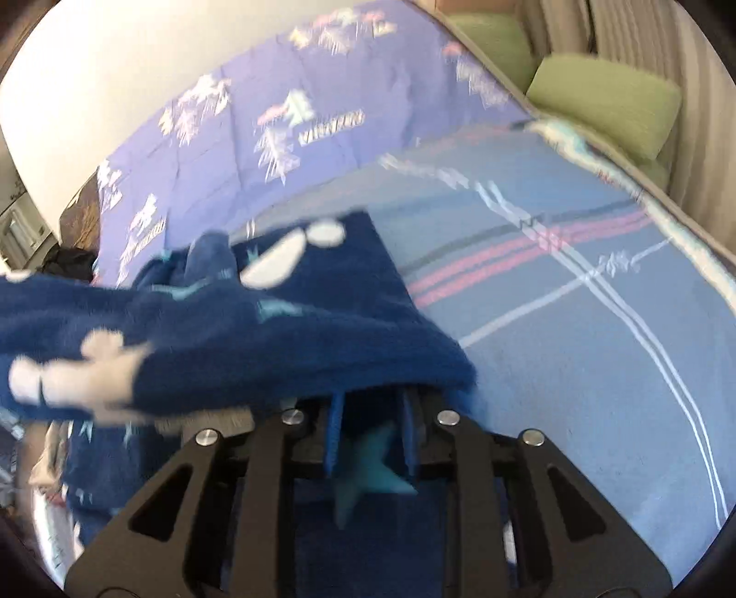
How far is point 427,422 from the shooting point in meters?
0.080

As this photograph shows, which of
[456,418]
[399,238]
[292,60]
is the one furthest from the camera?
[292,60]

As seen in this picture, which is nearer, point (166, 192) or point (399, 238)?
point (399, 238)

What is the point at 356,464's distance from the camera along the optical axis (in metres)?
0.112

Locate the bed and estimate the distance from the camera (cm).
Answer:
[575,368], 11.6 cm

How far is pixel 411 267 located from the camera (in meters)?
0.201

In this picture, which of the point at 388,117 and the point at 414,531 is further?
the point at 388,117

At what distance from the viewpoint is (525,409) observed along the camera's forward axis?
0.370ft

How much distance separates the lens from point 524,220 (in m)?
0.206

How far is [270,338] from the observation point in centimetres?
10.1

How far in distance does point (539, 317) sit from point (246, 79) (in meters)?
1.024

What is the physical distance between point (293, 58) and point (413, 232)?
0.875m

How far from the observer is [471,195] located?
9.70 inches

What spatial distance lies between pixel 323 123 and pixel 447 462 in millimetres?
717

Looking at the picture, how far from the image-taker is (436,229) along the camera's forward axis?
0.225 metres

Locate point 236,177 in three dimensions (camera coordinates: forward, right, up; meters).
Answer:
(0.583, -0.313, 0.271)

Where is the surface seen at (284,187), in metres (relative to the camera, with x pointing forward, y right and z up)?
(0.554, -0.178, 0.221)

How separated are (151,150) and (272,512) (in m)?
1.186
